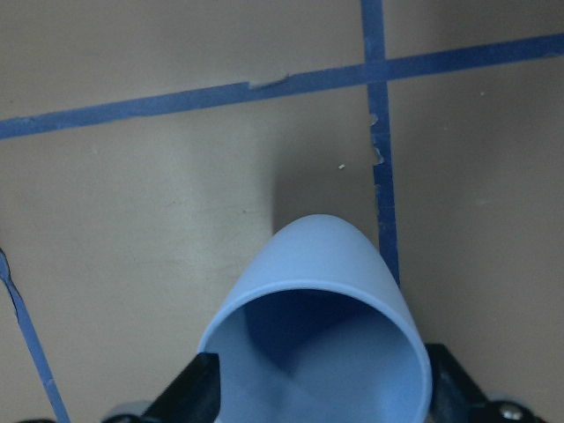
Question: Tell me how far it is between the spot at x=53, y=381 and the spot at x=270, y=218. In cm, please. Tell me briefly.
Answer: Close to 20.2 centimeters.

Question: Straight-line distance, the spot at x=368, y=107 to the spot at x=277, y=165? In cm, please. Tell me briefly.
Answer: About 5.6 centimeters apart.

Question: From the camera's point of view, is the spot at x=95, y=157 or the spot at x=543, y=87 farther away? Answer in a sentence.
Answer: The more distant is the spot at x=95, y=157.

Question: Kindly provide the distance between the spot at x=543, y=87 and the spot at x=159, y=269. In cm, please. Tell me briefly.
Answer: About 22.8 centimeters, straight-line.

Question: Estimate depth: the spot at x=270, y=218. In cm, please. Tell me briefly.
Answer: Estimated at 23.1 centimeters.

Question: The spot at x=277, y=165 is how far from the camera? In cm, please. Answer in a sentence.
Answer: I'd say 22.1 centimeters.

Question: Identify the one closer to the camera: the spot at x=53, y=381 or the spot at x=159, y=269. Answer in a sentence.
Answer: The spot at x=159, y=269 is nearer the lens.

